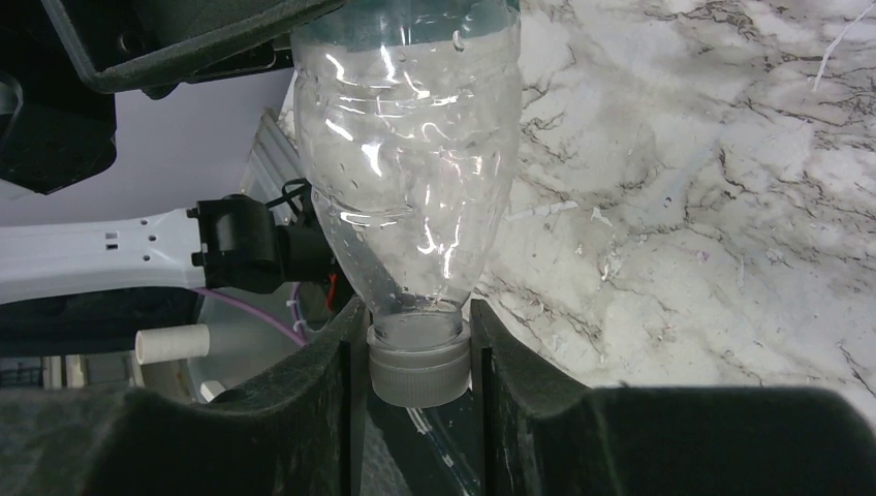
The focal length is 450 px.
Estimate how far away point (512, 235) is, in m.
0.346
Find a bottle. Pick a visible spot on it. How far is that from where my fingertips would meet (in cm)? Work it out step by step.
Where the fingertips would meet: pixel (420, 306), depth ≈ 14.9 cm
Bottle: pixel (409, 87), depth ≈ 11.7 cm
Ahead = object depth − fingertip depth = 11.7 − 14.9 = -3.2 cm
Right of the fingertips ≈ -0.1 cm
Down from the fingertips ≈ -6.1 cm
Distance = √(ahead² + right² + down²) = √((-3.2)² + (-0.1)² + (-6.1)²) = 6.9 cm
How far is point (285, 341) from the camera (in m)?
0.603
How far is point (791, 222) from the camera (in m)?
0.223
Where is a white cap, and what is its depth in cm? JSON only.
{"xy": [417, 376], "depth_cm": 12.4}
